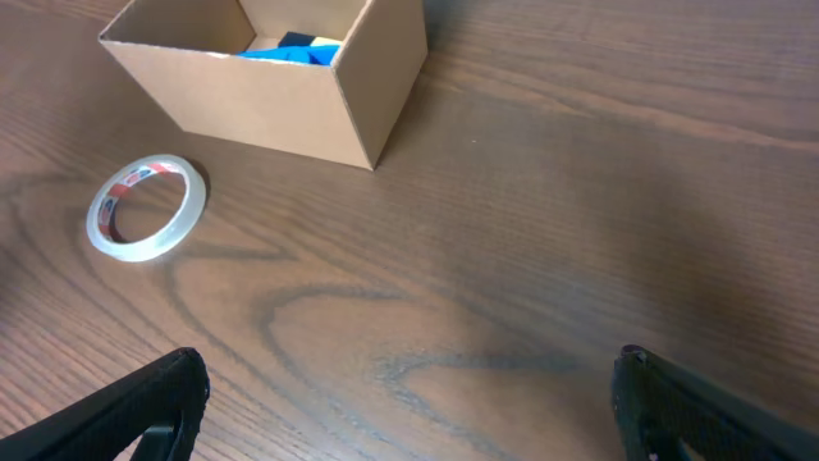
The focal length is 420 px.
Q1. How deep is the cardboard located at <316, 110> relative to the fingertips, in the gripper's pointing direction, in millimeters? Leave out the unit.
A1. 210

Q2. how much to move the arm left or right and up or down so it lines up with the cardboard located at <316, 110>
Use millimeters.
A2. 60 to the left, then 28 up

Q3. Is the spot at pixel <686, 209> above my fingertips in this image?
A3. yes

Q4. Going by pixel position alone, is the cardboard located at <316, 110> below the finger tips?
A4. no

